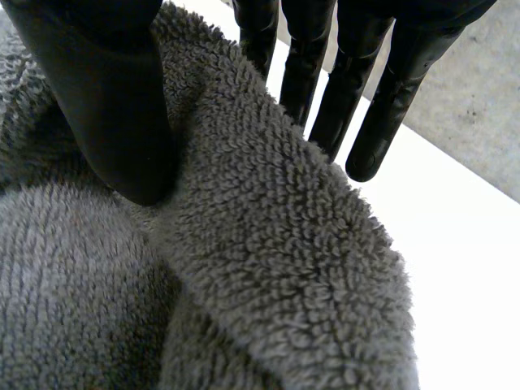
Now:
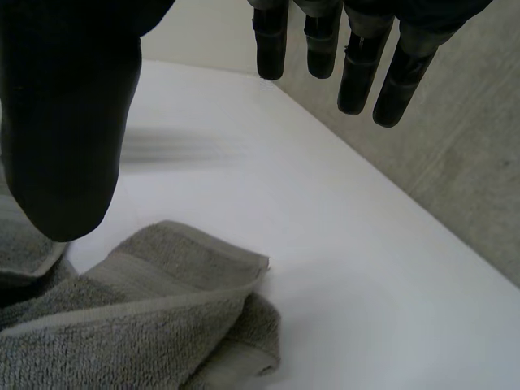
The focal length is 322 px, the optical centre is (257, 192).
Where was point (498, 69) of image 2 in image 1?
out of view
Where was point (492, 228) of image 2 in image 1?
[433, 107]
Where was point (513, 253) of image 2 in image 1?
[452, 127]
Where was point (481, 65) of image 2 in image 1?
out of view
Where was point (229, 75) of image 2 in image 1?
out of view
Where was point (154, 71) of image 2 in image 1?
out of view
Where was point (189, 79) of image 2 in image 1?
out of view
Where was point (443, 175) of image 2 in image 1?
[386, 62]
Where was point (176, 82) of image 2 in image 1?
out of view
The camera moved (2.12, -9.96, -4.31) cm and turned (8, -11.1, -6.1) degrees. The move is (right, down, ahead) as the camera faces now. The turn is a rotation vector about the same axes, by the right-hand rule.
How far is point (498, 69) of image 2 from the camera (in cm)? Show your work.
Same point in image 1: out of view, so can't triangulate
Estimated depth ≈ 52.3 cm
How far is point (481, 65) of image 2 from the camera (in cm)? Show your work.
Same point in image 1: out of view, so can't triangulate
Estimated depth ≈ 54.0 cm
